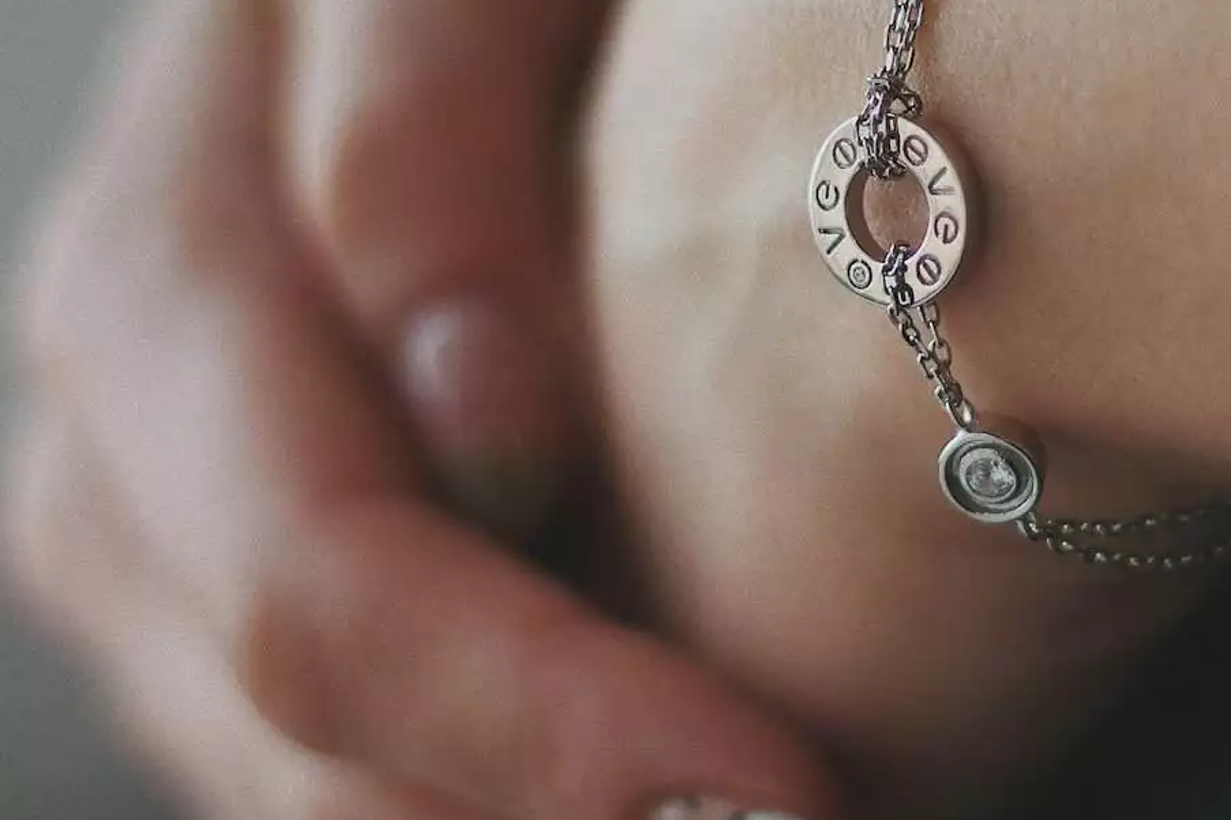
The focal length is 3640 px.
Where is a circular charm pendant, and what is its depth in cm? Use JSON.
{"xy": [858, 234], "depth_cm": 21.6}
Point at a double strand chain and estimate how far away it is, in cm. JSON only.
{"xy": [948, 191], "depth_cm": 21.1}
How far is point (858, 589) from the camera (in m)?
0.235
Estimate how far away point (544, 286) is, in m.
0.267
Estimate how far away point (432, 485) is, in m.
0.271
